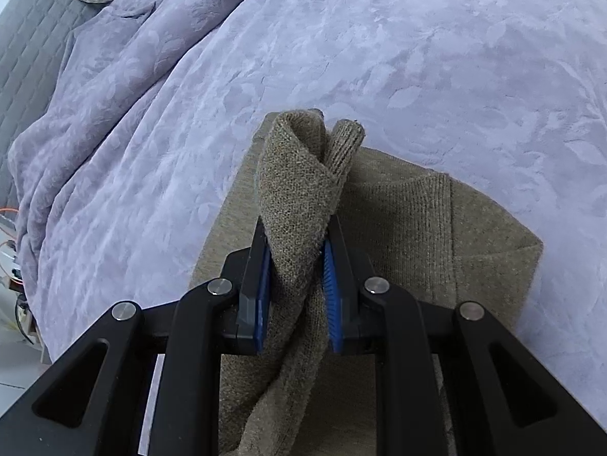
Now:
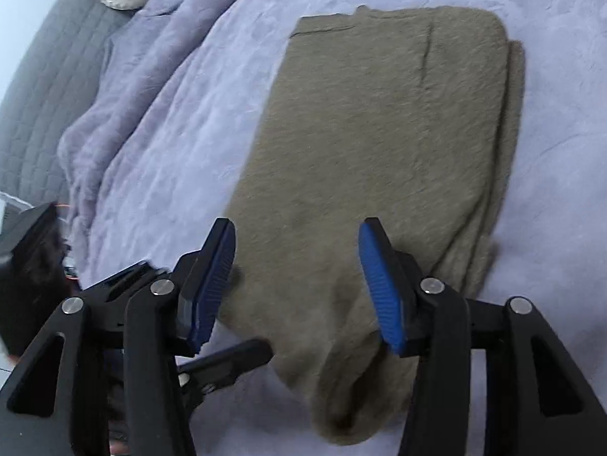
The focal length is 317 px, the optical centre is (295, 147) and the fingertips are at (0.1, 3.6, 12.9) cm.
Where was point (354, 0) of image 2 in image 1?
[358, 107]
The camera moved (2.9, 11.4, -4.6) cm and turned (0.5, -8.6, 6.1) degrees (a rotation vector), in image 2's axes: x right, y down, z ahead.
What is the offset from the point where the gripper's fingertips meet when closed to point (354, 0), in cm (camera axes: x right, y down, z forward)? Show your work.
Same point in image 1: (358, 107)
Lens distortion: too large to triangulate
Estimated depth ≈ 30.2 cm
Right of the camera ≈ 6.2 cm
Down from the camera ≈ -15.3 cm
From the fingertips = (right, down, depth) - fingertips = (6.2, -15.3, 30.2) - (0.1, 3.6, 12.9) = (6.1, -18.9, 17.3) cm
Between the fingers? no
